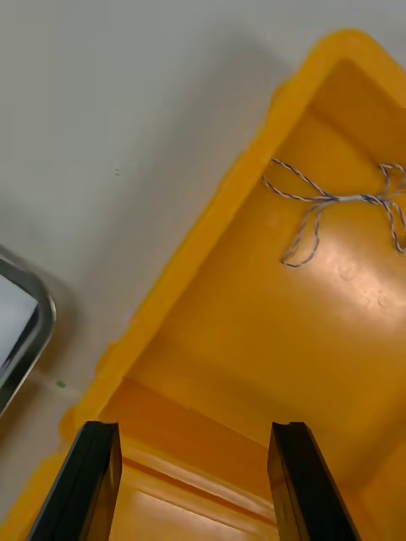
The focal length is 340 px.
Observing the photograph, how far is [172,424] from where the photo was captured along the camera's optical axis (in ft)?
0.891

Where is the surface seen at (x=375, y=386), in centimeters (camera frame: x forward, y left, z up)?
(32.7, -17.8, -11.5)

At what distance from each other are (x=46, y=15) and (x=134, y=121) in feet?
0.280

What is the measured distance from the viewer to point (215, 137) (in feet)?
0.827

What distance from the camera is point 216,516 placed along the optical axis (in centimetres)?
25.3

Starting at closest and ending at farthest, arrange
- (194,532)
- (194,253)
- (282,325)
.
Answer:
(194,253)
(282,325)
(194,532)

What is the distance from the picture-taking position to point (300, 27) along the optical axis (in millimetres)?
242

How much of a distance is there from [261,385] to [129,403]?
0.399 ft

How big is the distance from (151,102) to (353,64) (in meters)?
0.133

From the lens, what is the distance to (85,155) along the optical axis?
0.243 metres

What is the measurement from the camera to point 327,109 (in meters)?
0.248

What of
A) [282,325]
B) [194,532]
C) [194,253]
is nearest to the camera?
[194,253]

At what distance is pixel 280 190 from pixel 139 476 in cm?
23.9

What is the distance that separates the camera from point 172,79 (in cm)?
23.9

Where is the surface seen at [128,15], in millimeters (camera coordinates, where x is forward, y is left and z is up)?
(226, 46, 175)

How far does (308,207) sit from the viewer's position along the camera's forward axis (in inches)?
10.77

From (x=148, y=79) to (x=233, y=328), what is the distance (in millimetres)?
205

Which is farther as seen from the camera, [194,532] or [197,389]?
[194,532]

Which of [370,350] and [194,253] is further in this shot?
[370,350]

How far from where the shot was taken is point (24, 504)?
22.7 centimetres

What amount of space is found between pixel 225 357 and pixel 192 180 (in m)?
0.154

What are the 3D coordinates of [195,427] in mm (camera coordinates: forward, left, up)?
(286, 0, -135)

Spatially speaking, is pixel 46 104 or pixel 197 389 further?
pixel 197 389
